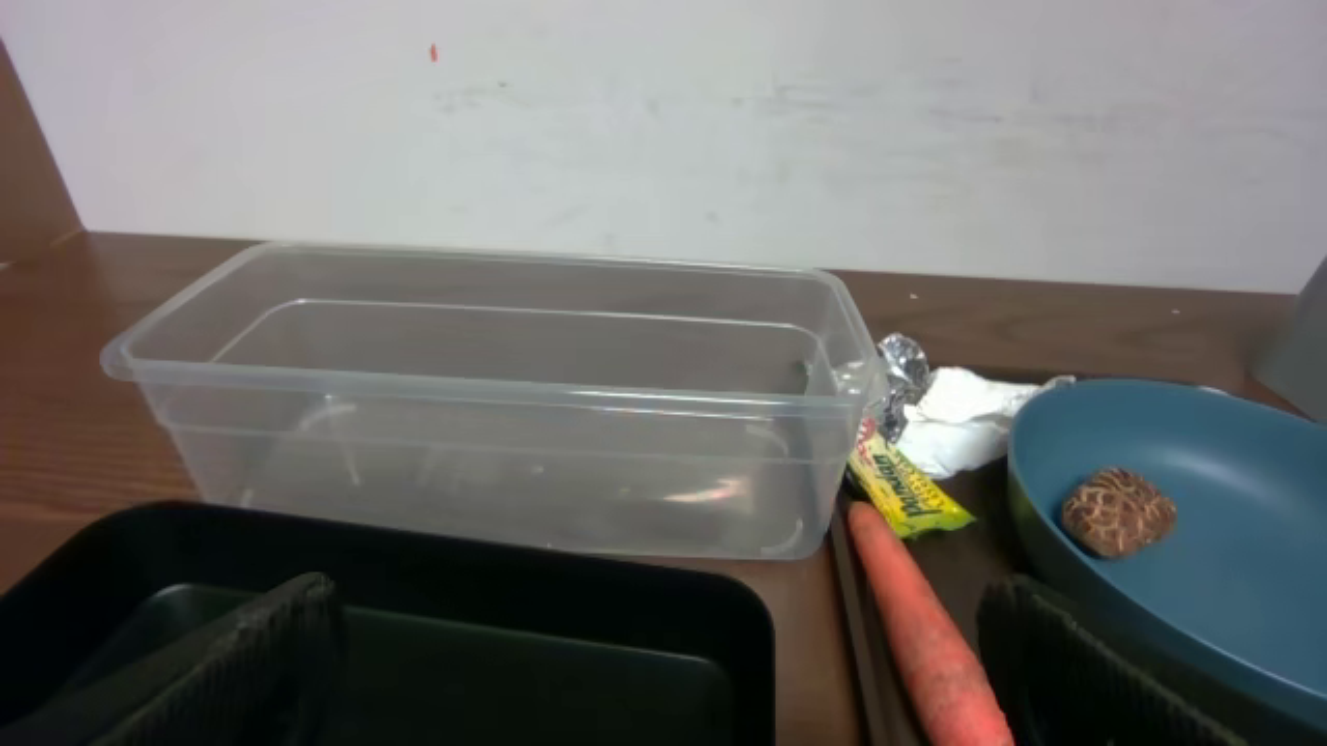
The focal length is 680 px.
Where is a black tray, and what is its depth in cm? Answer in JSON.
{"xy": [415, 643], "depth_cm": 27.0}
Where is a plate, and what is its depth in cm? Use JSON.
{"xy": [1182, 517], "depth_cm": 34.9}
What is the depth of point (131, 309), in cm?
50.3
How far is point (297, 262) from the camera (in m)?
0.370
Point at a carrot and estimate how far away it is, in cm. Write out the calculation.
Position in the image: (925, 635)
Edges: (887, 643), (948, 616)
Apparent size = √((948 - 887)² + (643 - 616)²) = 67 px
True size ≈ 2.6 cm
Distance from the camera = focal length · true size / apparent size = 680 · 2.6 / 67 = 26.4 cm
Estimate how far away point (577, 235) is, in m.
0.609
